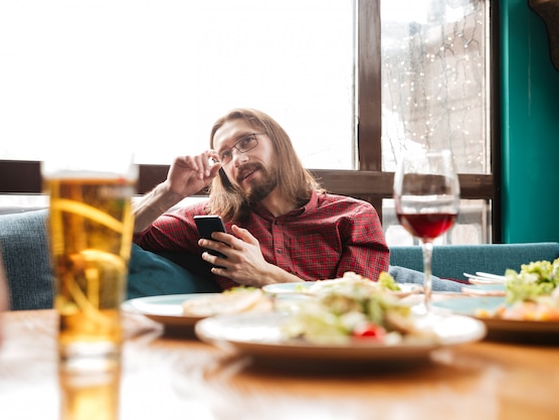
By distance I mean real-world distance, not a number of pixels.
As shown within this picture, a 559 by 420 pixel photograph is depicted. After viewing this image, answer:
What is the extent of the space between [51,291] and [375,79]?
7.02 feet

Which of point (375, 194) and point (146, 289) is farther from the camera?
point (375, 194)

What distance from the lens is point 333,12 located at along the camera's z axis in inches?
140

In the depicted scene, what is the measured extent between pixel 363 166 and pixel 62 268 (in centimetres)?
300

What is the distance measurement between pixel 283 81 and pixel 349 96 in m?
0.38

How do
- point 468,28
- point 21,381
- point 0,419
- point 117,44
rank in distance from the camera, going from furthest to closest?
1. point 468,28
2. point 117,44
3. point 21,381
4. point 0,419

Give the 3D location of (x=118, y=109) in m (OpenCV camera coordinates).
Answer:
(-0.74, -0.46, 3.07)

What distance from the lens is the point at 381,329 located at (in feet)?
2.07

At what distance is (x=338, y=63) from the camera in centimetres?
354

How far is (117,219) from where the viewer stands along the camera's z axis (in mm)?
577

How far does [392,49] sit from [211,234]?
2.09 meters

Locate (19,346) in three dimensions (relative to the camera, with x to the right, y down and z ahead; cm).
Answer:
(-29, 16, 76)

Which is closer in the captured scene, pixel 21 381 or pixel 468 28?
pixel 21 381

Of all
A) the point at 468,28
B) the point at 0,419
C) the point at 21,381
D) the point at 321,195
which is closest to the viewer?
the point at 0,419

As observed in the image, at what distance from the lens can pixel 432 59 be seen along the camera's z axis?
12.5 ft

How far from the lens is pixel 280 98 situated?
11.3 ft

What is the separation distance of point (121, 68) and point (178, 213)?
104cm

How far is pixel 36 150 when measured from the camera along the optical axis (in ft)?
9.48

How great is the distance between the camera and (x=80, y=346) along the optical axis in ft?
1.84

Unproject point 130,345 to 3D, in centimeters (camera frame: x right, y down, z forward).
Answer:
(-17, 15, 75)

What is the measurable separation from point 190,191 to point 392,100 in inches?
71.6

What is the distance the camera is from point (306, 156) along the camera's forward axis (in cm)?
348
